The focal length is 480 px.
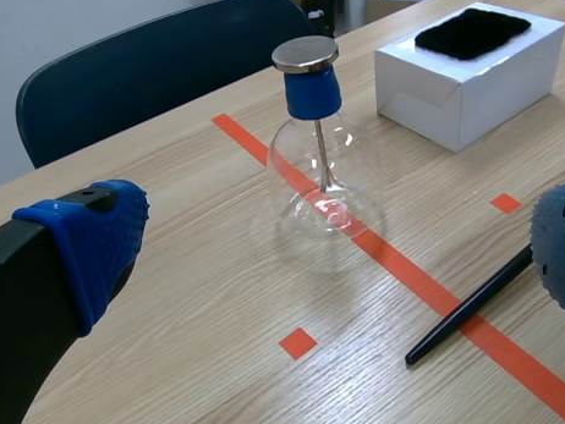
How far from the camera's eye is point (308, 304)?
361 mm

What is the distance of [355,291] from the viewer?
1.194 feet

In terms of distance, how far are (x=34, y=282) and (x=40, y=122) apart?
580 mm

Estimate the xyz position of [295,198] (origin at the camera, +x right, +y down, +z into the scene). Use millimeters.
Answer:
(10, -11, 388)

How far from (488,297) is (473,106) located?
0.644 ft

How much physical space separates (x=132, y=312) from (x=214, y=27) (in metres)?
0.462

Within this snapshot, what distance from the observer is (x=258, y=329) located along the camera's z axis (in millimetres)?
352

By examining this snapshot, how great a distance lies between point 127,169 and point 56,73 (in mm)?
178

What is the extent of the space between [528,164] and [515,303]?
0.165m

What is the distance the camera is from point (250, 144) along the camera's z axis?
0.536 metres

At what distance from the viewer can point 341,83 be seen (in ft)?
1.992

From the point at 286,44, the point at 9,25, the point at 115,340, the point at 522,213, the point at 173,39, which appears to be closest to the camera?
the point at 286,44

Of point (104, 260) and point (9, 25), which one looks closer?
point (104, 260)

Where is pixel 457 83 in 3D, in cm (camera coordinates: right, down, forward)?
(15.5, -11.3, 41.8)

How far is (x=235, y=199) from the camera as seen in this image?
46.7 cm

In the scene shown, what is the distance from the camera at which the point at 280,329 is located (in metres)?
0.349

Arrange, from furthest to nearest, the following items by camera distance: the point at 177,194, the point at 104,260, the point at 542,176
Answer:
the point at 177,194 > the point at 542,176 > the point at 104,260

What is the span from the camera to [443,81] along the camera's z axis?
43.2 centimetres

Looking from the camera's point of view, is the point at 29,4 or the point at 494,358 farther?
the point at 29,4

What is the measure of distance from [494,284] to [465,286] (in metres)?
0.024

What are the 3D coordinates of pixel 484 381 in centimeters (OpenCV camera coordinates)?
(12.6, 10.6, 29.5)

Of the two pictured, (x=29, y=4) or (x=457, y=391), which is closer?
(x=457, y=391)

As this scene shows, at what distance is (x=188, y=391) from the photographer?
0.324 metres
